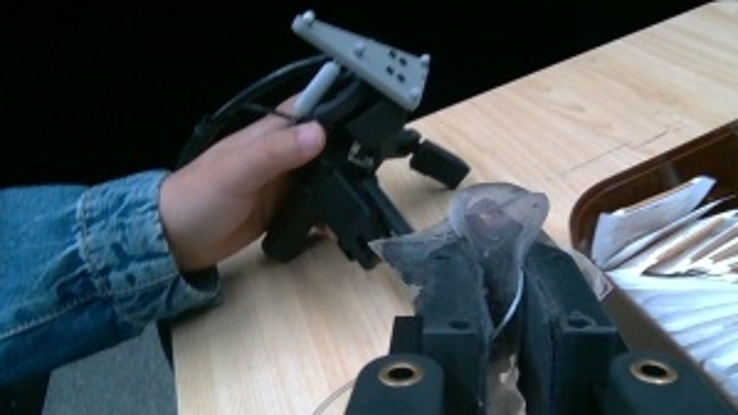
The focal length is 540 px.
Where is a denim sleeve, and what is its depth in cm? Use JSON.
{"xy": [53, 275], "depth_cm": 28.5}
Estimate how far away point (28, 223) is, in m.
0.287
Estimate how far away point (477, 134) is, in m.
0.456
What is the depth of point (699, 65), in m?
0.471
